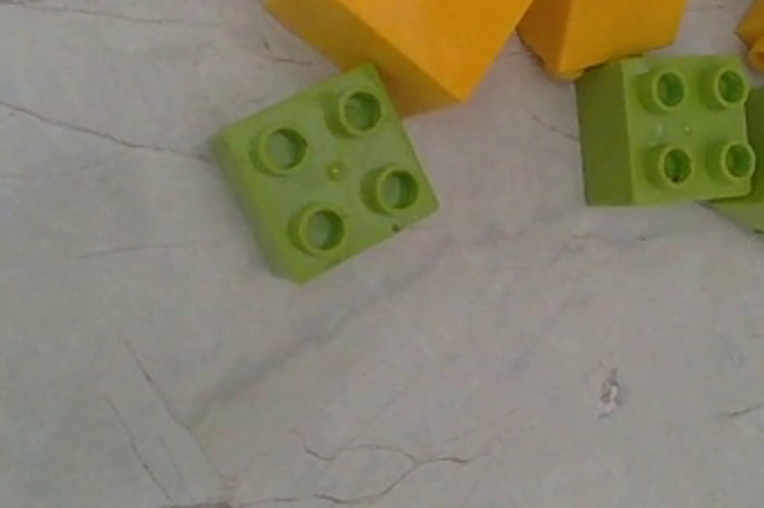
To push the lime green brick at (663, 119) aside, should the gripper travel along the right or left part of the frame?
right

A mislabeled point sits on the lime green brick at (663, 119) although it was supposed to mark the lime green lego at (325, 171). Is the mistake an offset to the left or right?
right

